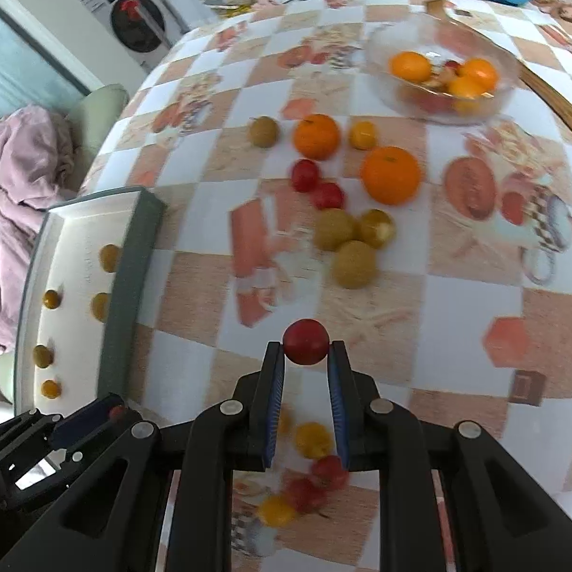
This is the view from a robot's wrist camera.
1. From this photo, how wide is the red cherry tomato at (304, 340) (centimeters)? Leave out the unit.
1.9
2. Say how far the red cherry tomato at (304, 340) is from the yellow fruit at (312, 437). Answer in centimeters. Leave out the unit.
6.7
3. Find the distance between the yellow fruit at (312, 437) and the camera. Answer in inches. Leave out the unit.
5.6
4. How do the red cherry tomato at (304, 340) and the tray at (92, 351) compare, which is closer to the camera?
red cherry tomato
